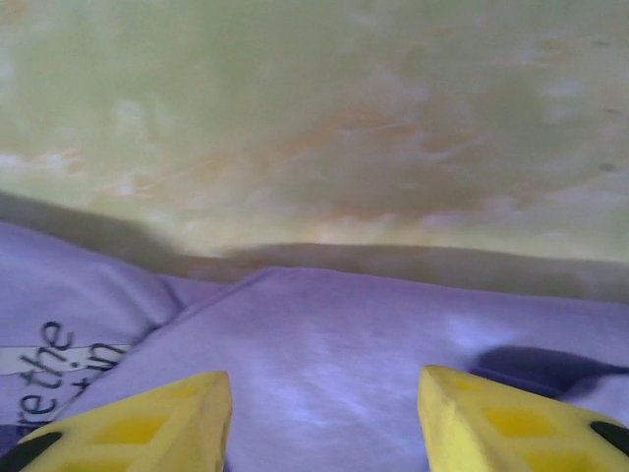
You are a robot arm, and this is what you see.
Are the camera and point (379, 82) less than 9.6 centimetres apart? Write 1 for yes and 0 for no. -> 0
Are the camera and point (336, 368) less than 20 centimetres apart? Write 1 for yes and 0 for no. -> 1
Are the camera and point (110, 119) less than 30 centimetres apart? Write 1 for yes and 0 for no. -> 1
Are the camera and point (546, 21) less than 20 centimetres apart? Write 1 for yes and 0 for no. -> 1
